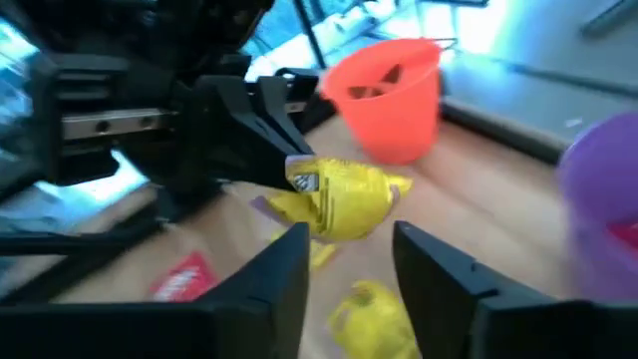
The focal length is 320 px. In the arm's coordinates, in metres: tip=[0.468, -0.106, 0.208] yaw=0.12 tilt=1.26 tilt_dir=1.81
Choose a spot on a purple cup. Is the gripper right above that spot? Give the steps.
Purple cup: pixel (599, 163)
Going straight down, the gripper lands: below the picture
Gap right in the picture: about 0.157 m
Gap up in the picture: about 0.116 m
Picture right, in the arm's axes = (cos(yaw), sin(yaw)) = (cos(0.12), sin(0.12)) = (0.993, 0.120)
Picture up, in the arm's axes = (-sin(yaw), cos(yaw)) = (-0.120, 0.993)
Move = gap right * picture right + gap up * picture up = 0.157 * (0.993, 0.120) + 0.116 * (-0.120, 0.993) = (0.142, 0.134) m
New position = tip + move = (0.468, -0.106) + (0.142, 0.134) = (0.610, 0.028) m
Distance to move = sqrt(0.142^2 + 0.134^2) = 0.195 m
Lined up (within 0.02 m)? 0.195 >= 0.02, so no
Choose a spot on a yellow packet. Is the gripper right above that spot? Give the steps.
Yellow packet: pixel (349, 193)
Going straight down, the gripper lands: below the picture
Gap right in the picture: about -0.007 m
Gap up in the picture: about 0.045 m
Picture right, in the arm's axes = (cos(yaw), sin(yaw)) = (cos(0.12), sin(0.12)) = (0.993, 0.120)
Picture up, in the arm's axes = (-sin(yaw), cos(yaw)) = (-0.120, 0.993)
Move = gap right * picture right + gap up * picture up = -0.007 * (0.993, 0.120) + 0.045 * (-0.120, 0.993) = (-0.012, 0.044) m
New position = tip + move = (0.468, -0.106) + (-0.012, 0.044) = (0.456, -0.062) m
Distance to move = sqrt((-0.012)^2 + 0.044^2) = 0.046 m
Lined up (within 0.02 m)? 0.046 >= 0.02, so no
